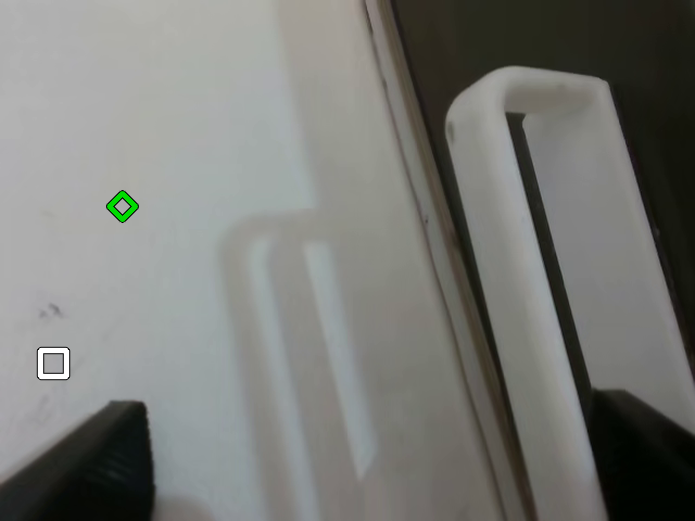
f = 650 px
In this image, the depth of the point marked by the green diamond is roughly 134 mm.
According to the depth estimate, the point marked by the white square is 119 mm from the camera.
